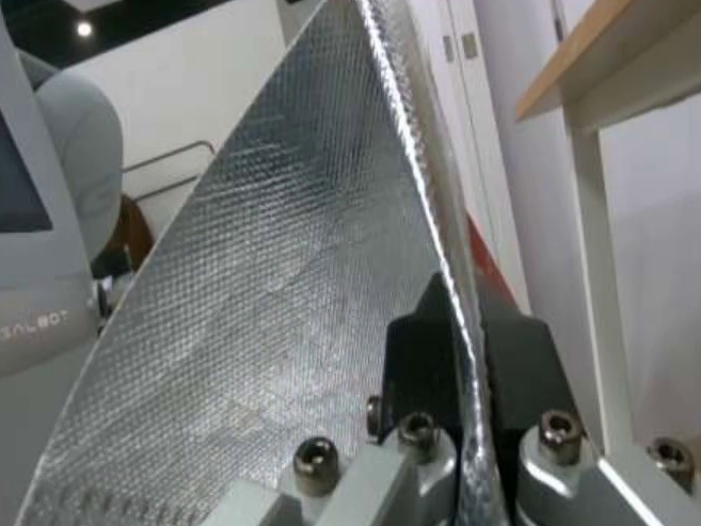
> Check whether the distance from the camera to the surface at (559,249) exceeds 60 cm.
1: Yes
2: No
1: Yes
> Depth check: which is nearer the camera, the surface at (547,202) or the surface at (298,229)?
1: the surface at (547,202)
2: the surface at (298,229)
2: the surface at (298,229)
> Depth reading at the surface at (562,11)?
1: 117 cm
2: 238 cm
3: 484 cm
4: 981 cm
1: 117 cm
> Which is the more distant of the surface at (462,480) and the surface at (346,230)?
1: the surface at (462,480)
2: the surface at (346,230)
2: the surface at (346,230)
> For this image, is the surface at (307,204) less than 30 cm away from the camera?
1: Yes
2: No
1: Yes
